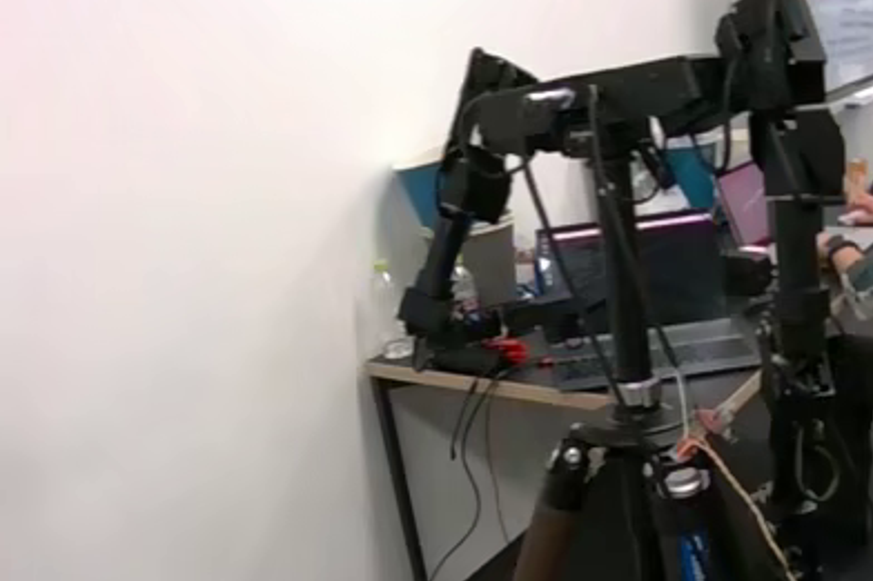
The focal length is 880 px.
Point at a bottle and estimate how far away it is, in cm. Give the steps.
Position in the image: (379, 306)
Opposite edges: (372, 274), (399, 359)
Span in the image = sqrt((399 - 372)^2 + (359 - 274)^2) = 89 px
Real span: about 18.6 cm
Depth = focal length * real span / span in the image = 880 * 18.6 / 89 = 183.9 cm
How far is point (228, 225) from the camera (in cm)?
153.7
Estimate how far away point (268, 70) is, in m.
1.559
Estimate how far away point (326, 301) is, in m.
1.737
